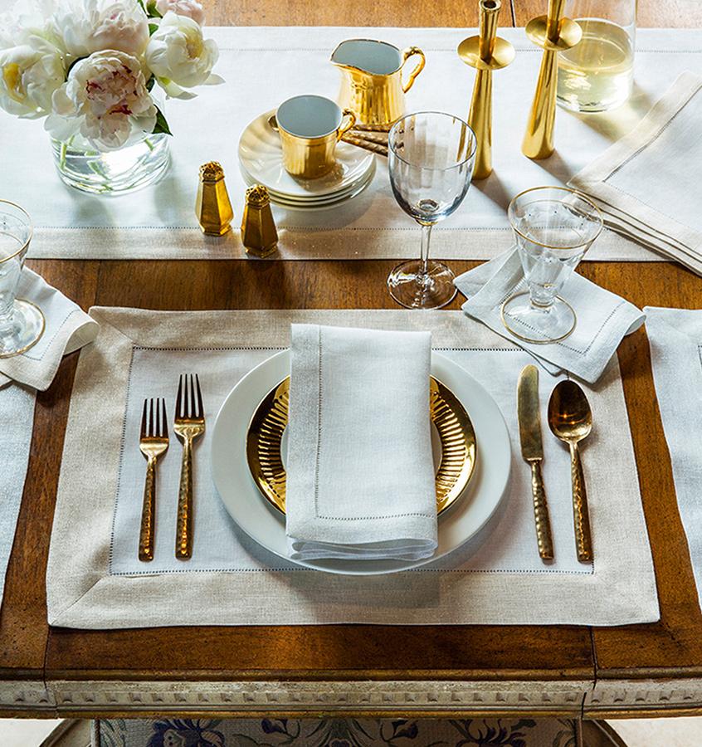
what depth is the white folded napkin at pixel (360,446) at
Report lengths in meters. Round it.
1.3 metres
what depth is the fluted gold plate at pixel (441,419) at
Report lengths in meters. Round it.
1.3 metres
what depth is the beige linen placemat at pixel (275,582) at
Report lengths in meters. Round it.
1.3 metres
